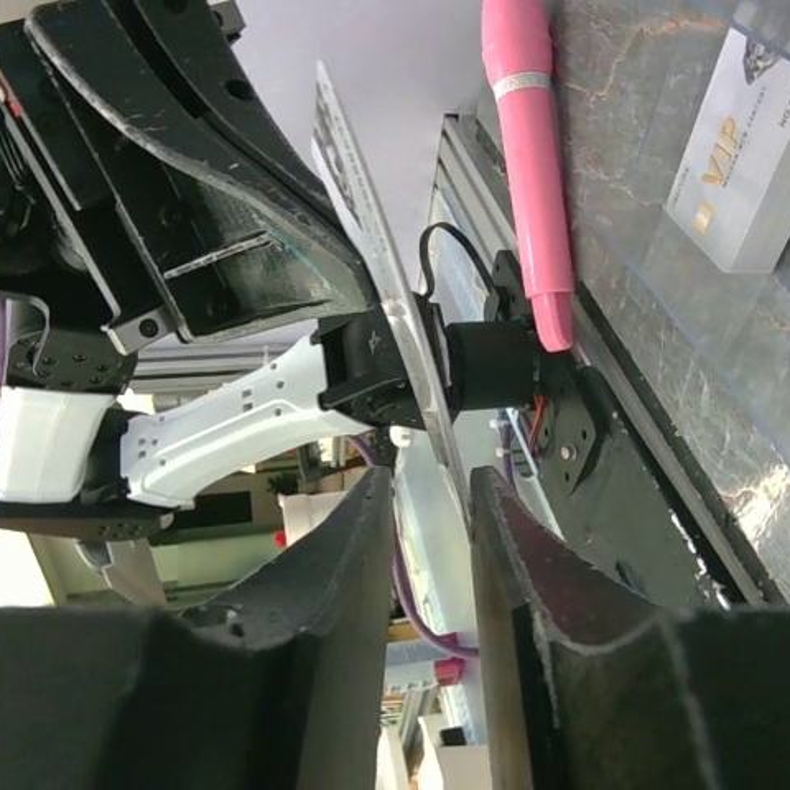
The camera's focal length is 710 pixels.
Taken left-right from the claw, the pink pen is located 0.051m to the right.
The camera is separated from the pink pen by 0.450m.
